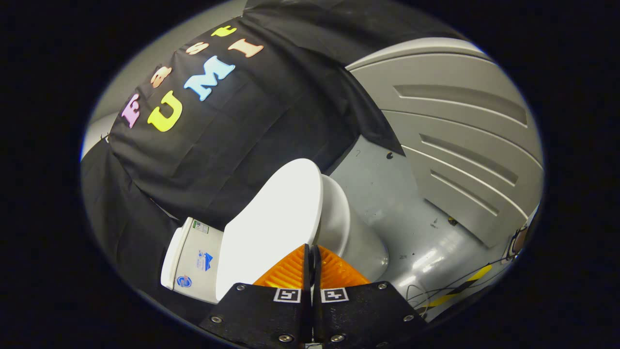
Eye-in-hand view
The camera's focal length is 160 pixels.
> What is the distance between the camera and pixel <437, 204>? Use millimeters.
~370 millimeters
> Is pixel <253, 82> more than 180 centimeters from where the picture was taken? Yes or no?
No
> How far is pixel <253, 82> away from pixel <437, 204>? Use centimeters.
~122.0 centimeters
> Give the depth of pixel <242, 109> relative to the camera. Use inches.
~33.9 inches
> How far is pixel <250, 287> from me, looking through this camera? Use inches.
~2.4 inches
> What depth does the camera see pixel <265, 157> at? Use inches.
~40.6 inches
